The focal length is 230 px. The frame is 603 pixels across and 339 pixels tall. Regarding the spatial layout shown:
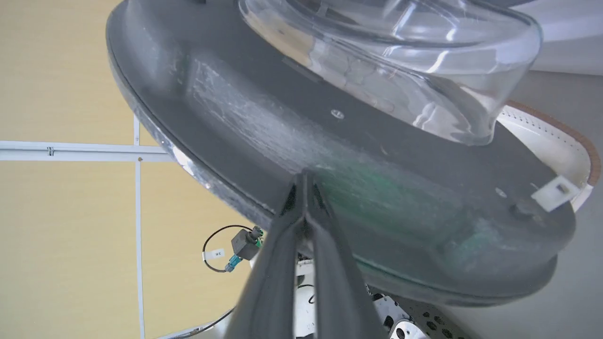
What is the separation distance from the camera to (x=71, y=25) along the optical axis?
0.632 metres

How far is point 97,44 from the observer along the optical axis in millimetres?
684

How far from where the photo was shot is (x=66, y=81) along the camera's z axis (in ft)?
2.101

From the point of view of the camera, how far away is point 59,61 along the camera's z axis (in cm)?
63.0

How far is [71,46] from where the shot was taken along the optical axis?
64.7cm
